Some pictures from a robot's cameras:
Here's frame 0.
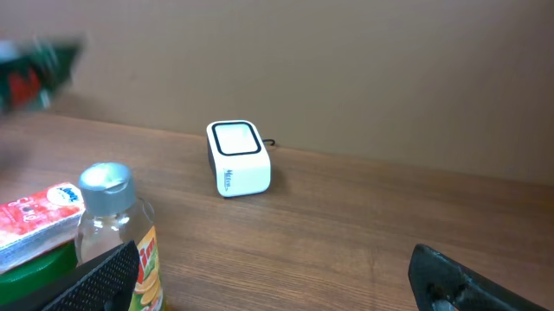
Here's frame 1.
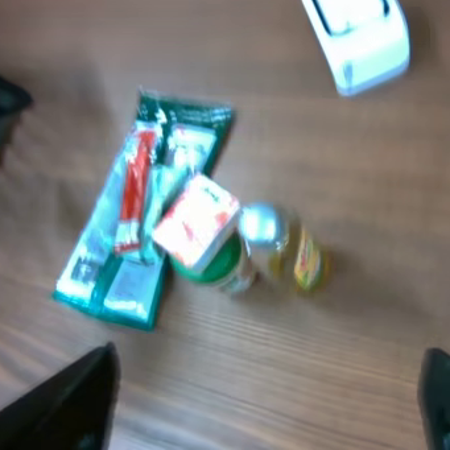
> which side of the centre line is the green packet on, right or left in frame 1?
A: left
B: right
A: left
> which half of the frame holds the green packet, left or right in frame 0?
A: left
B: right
A: left
